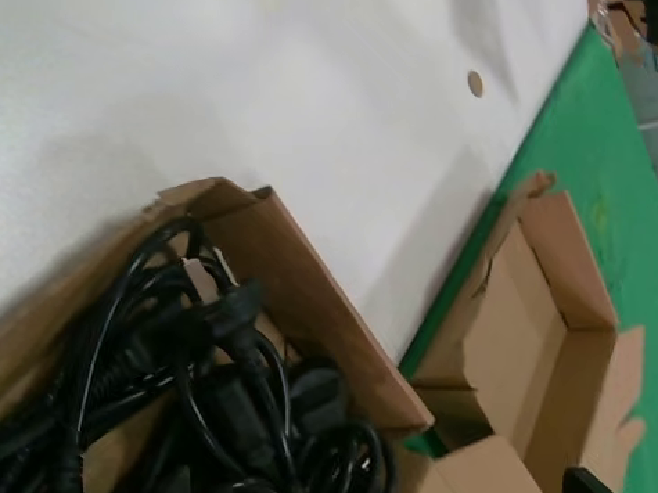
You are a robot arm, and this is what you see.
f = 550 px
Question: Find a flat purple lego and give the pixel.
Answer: Not in frame

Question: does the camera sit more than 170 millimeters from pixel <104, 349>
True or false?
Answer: True

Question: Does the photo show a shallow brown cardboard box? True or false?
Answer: True

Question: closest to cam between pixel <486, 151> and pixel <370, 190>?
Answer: Pixel <370, 190>

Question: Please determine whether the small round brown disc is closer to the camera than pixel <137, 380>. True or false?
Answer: False

